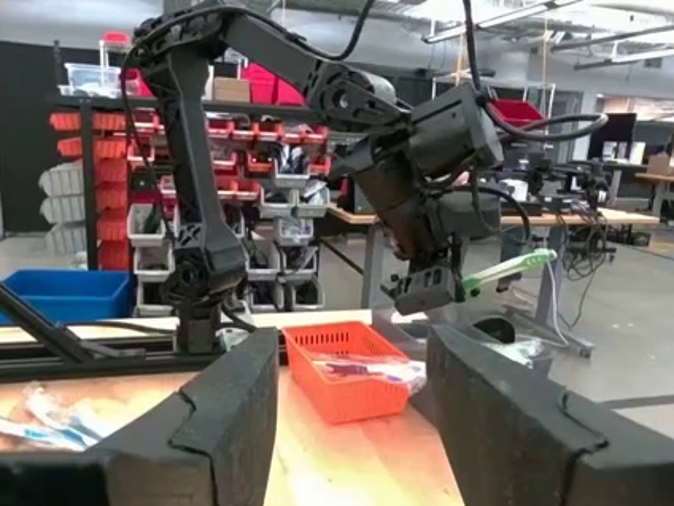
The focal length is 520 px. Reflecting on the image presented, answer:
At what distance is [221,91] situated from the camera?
2.161 metres

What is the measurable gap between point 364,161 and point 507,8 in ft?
18.323

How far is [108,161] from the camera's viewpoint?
246.0cm

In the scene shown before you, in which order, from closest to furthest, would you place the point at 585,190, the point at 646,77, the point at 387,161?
the point at 387,161, the point at 585,190, the point at 646,77

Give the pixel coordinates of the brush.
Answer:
(501, 268)

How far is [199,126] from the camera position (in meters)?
0.590

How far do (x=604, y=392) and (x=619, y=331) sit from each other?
95.7cm

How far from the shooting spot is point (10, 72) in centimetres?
358.6

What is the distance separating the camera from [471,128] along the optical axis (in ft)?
1.416

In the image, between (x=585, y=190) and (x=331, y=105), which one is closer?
(x=331, y=105)

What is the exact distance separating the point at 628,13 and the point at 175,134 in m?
6.341

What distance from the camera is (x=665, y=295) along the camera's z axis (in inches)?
164.77

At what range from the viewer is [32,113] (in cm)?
362.1

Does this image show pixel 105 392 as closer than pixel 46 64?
Yes

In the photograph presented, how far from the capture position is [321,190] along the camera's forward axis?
2.314 metres

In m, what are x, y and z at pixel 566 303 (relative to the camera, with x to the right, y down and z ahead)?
(1.484, 0.327, 3.434)

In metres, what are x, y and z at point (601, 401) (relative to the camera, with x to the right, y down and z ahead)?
(1.207, 0.682, 2.420)

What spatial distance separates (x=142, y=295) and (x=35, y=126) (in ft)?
7.146
